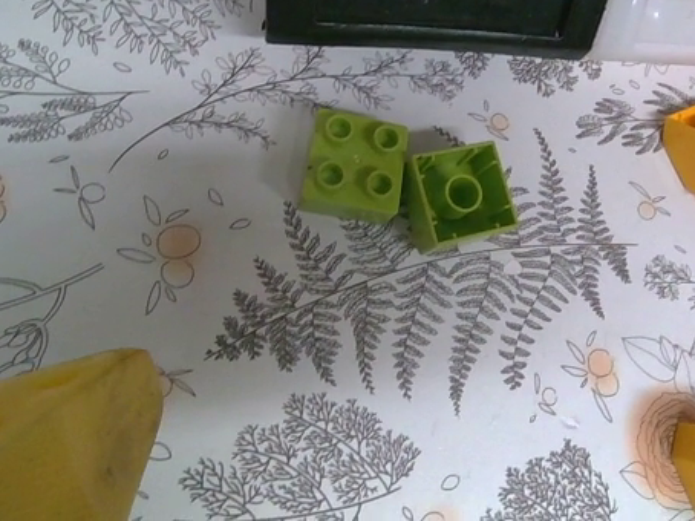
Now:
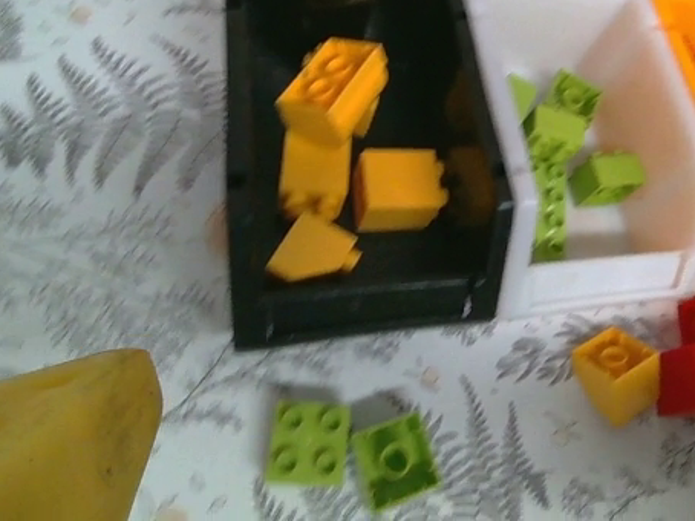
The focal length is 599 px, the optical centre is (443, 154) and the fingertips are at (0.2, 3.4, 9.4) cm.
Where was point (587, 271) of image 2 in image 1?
out of view
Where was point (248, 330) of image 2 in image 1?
[287, 15]
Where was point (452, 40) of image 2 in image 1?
out of view
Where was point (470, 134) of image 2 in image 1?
out of view
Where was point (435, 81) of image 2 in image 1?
out of view
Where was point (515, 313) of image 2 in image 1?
[614, 49]
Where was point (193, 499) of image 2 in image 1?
[210, 216]
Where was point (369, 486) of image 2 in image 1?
[430, 217]
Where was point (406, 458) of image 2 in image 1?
[475, 194]
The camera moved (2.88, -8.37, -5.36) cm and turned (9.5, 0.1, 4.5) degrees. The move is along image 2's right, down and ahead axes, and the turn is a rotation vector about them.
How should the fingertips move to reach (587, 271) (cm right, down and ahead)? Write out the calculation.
Same point in image 1: out of view, so can't triangulate
Depth by eye ≈ 29.7 cm
Right of the camera = (x - centre x) * depth / focal length = (587 - 443) * 29.7 / 599 = 7.1 cm
Down from the camera = (y - centre y) * depth / focal length = (271 - 154) * 29.7 / 599 = 5.8 cm
Offset = (right, down, depth) - fingertips = (7.1, 5.8, 29.7) - (0.2, 3.4, 9.4) = (6.9, 2.4, 20.3) cm
Between the fingers? no
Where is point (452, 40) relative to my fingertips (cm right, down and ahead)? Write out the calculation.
Same point in image 1: out of view, so can't triangulate
Depth by eye ≈ 30.5 cm
Right of the camera = (x - centre x) * depth / focal length = (452 - 443) * 30.5 / 599 = 0.5 cm
Down from the camera = (y - centre y) * depth / focal length = (40 - 154) * 30.5 / 599 = -5.8 cm
Offset = (right, down, depth) - fingertips = (0.5, -5.8, 30.5) - (0.2, 3.4, 9.4) = (0.3, -9.2, 21.1) cm
Between the fingers? no
